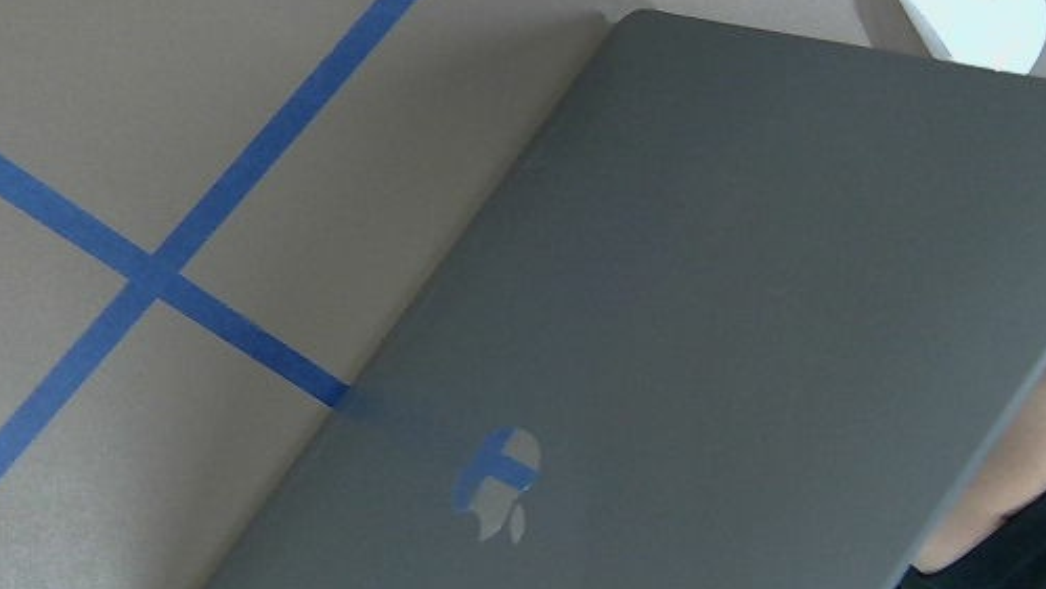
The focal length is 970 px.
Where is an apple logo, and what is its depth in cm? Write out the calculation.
Location: (497, 476)
Endpoints: (482, 540), (509, 428)
Span in pixels = √((509 − 482)² + (540 − 428)²) = 115 px
Physical span ≈ 3.2 cm
Distance from the camera = focal length × physical span / span in pixels = 970 × 3.2 / 115 = 27.0 cm
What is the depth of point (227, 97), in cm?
30.3
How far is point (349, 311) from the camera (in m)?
0.34
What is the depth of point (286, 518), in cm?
33.3
